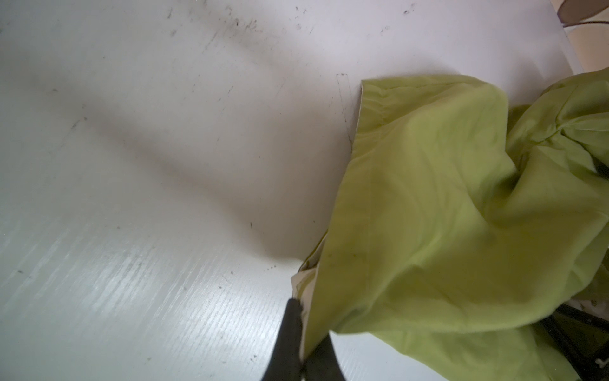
Depth order question: does the point at (326, 363) come after the point at (179, 194) going away from the camera? Return a boolean.
false
Is the camera closer to the point at (401, 77) than to the point at (529, 27)? Return a boolean.
true
Can you tell if the point at (308, 358) is closer to the camera than the point at (228, 34)? Return a boolean.
true
